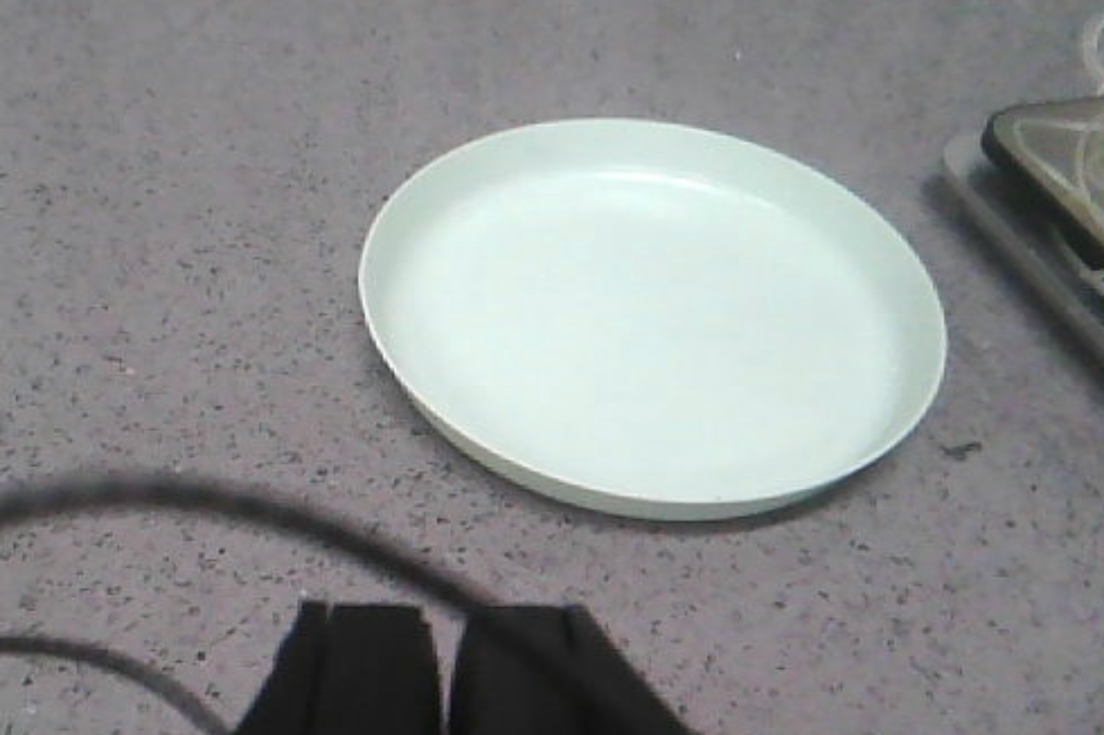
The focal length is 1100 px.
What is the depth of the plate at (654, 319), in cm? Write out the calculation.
Physical size ≈ 17.9 cm
Opposite edges: (358, 281), (943, 359)
Apparent size = sqrt((943 - 358)^2 + (359 - 281)^2) = 590 px
Distance = focal length * physical size / apparent size = 1100 * 17.9 / 590 = 33.4 cm
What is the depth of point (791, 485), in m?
0.298
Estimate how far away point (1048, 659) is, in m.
0.287
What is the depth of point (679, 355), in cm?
35.5
